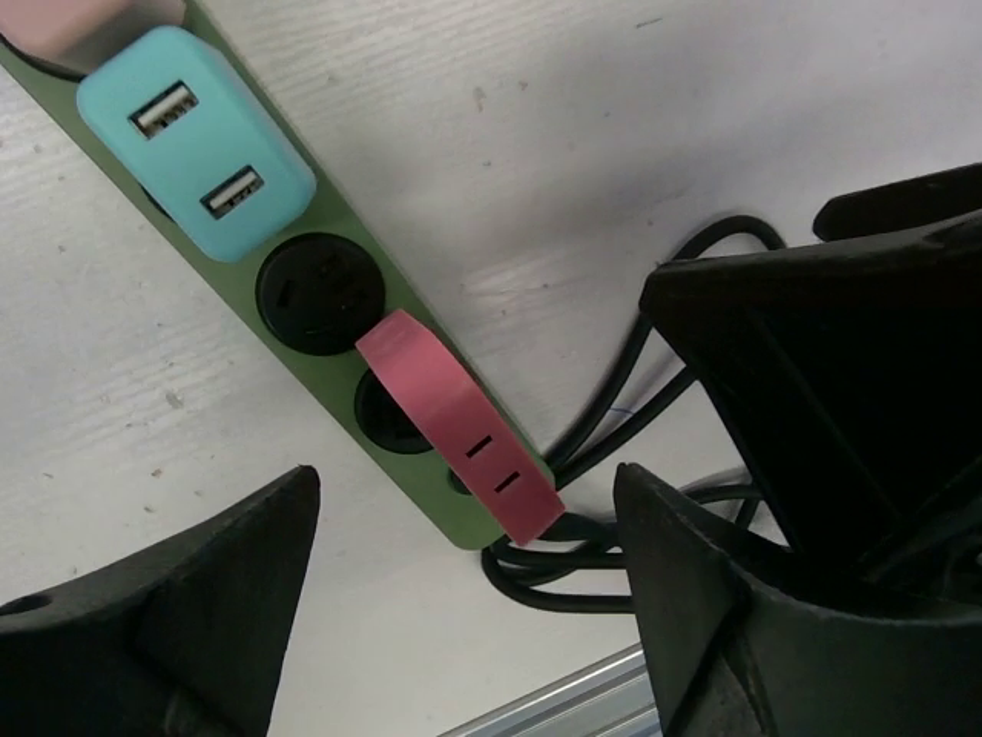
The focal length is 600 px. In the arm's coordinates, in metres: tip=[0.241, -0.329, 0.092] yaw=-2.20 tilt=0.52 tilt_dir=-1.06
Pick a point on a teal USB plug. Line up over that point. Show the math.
Teal USB plug: pixel (169, 106)
Where the gripper would land: (467, 472)
Gap right in the image ≈ -0.055 m
Gap up in the image ≈ 0.082 m
Image right, in the arm's axes = (cos(yaw), sin(yaw)) = (cos(-2.20), sin(-2.20)) = (-0.589, -0.808)
Image up, in the arm's axes = (-sin(yaw), cos(yaw)) = (0.808, -0.589)
Move = gap right × image right + gap up × image up = -0.055 × (-0.589, -0.808) + 0.082 × (0.808, -0.589) = (0.099, -0.004) m
New position = tip + move = (0.241, -0.329) + (0.099, -0.004) = (0.340, -0.333) m
Length of the move = √(0.099² + (-0.004)²) = 0.099 m
Already lined up (within 0.02 m)? 0.099 ≥ 0.02, so no
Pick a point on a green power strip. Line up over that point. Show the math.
Green power strip: pixel (332, 376)
Where the gripper would land: (467, 472)
Gap right in the image ≈ -0.033 m
Gap up in the image ≈ 0.008 m
Image right, in the arm's axes = (cos(yaw), sin(yaw)) = (cos(-2.20), sin(-2.20)) = (-0.589, -0.808)
Image up, in the arm's axes = (-sin(yaw), cos(yaw)) = (0.808, -0.589)
Move = gap right × image right + gap up × image up = -0.033 × (-0.589, -0.808) + 0.008 × (0.808, -0.589) = (0.026, 0.022) m
New position = tip + move = (0.241, -0.329) + (0.026, 0.022) = (0.267, -0.307) m
Length of the move = √(0.026² + 0.022²) = 0.034 m
Already lined up (within 0.02 m)? 0.034 ≥ 0.02, so no
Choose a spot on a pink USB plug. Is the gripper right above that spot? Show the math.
Pink USB plug: pixel (434, 390)
Where the gripper would land: (467, 472)
Gap right in the image ≈ -0.008 m
Gap up in the image ≈ 0.025 m
Image right, in the arm's axes = (cos(yaw), sin(yaw)) = (cos(-2.20), sin(-2.20)) = (-0.589, -0.808)
Image up, in the arm's axes = (-sin(yaw), cos(yaw)) = (0.808, -0.589)
Move = gap right × image right + gap up × image up = -0.008 × (-0.589, -0.808) + 0.025 × (0.808, -0.589) = (0.025, -0.008) m
New position = tip + move = (0.241, -0.329) + (0.025, -0.008) = (0.266, -0.337) m
Length of the move = √(0.025² + (-0.008)²) = 0.026 m
Lined up (within 0.02 m)? 0.026 ≥ 0.02, so no
